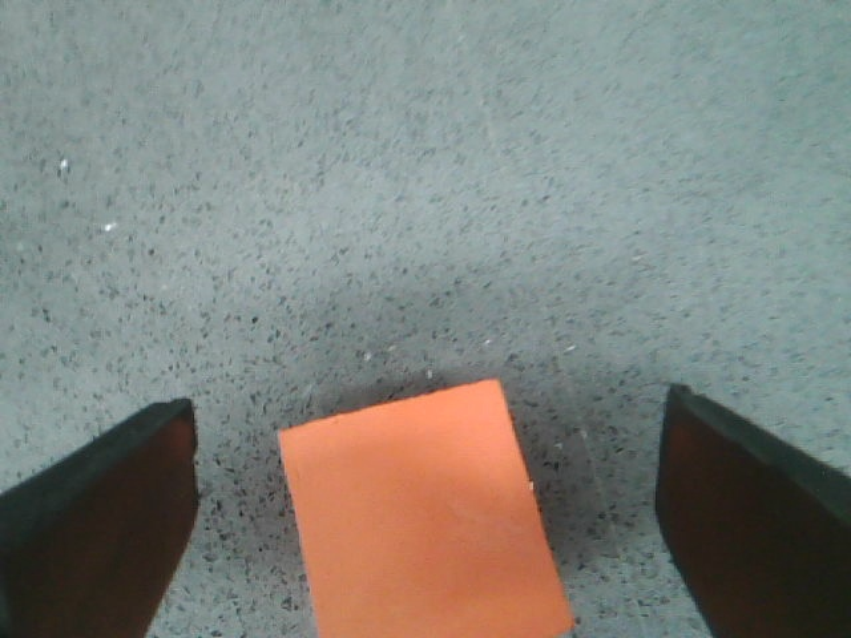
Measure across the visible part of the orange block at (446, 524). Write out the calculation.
Physical span ≈ 5.7 cm
Opposite edges: (304, 558), (536, 504)
Span in pixels = √((536 - 304)² + (558 - 504)²) = 238 px
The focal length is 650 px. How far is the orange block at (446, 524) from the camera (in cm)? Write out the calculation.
Depth = focal length · physical span / span in pixels = 650 · 5.7 / 238 = 15.6 cm
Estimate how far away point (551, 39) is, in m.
0.31
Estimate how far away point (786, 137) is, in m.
0.30
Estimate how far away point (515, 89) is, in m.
0.29
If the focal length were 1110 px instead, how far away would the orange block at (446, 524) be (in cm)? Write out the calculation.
Depth = focal length · physical span / span in pixels = 1110 · 5.7 / 238 = 26.6 cm
